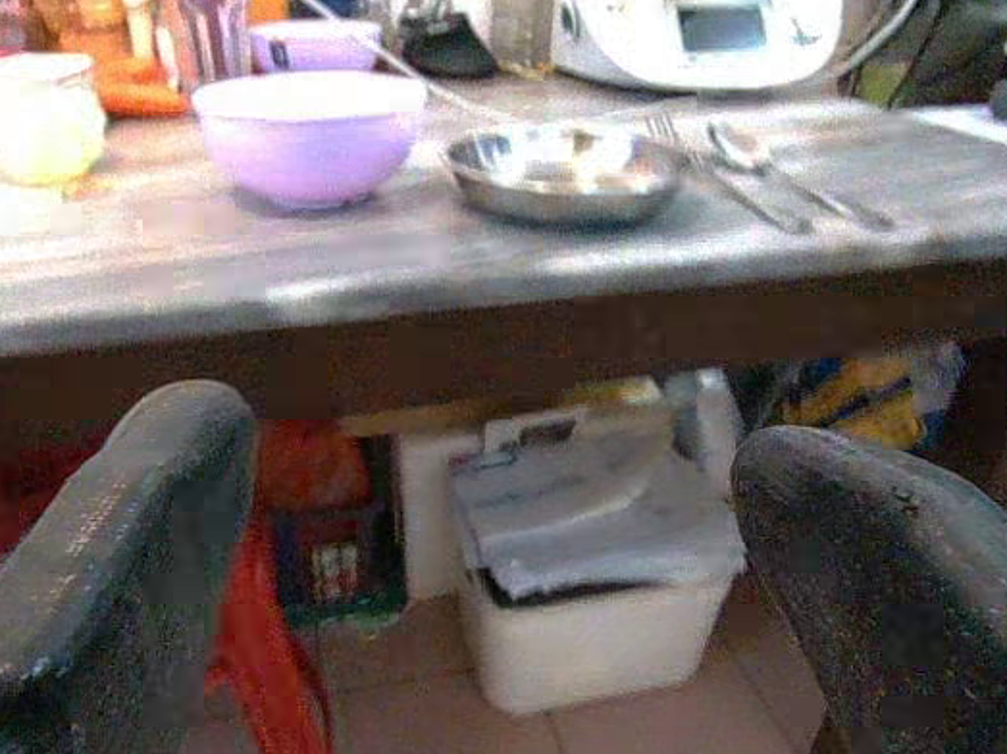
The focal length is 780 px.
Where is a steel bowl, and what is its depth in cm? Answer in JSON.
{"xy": [624, 191], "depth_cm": 43.6}
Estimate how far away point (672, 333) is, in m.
0.46
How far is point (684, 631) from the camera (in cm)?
102.1
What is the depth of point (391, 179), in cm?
55.1
